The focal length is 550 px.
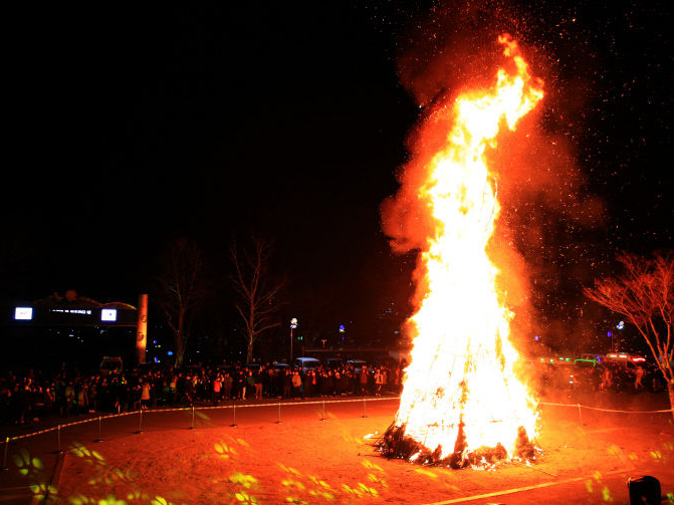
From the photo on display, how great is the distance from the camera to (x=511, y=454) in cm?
1277

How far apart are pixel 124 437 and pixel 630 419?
16476mm

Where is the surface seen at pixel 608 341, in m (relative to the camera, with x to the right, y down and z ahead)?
(30.03, 9.91, 60.68)

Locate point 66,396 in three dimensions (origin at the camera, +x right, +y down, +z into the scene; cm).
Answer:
(-976, 519, 2012)

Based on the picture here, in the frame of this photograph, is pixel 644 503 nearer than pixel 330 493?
Yes

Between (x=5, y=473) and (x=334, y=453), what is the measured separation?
7107 mm

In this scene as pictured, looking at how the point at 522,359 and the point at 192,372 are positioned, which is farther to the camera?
the point at 522,359

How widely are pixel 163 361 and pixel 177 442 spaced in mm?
40399

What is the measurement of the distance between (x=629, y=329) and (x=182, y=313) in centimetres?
4181

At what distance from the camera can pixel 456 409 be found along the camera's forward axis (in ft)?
42.2

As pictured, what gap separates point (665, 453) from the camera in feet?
43.4

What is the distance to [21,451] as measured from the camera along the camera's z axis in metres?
13.6

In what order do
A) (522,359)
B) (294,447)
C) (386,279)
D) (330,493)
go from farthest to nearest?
(386,279)
(522,359)
(294,447)
(330,493)

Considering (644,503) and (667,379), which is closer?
(644,503)

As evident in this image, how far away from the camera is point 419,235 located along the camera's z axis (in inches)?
633

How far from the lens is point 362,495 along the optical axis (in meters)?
10.1

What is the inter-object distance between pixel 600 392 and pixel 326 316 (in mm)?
24749

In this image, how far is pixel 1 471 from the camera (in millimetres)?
11496

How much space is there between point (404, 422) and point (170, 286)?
30.4m

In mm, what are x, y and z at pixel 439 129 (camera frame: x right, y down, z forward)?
(2656, -3201, 14277)

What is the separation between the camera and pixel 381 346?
162 ft

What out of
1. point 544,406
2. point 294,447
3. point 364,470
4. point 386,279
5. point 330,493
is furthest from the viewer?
point 386,279

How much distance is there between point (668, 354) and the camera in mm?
17506
